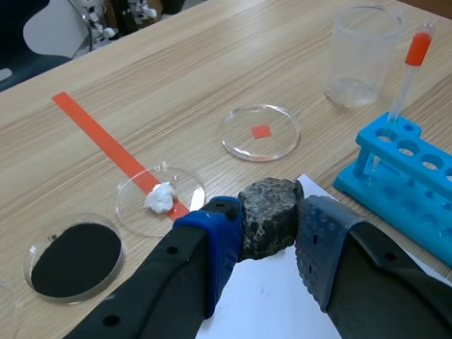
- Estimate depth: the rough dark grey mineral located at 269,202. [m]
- Somewhere near 0.145 m.
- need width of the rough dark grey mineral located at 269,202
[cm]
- I'd say 2.1 cm.
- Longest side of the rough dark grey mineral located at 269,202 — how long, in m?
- It comes to about 0.030 m.
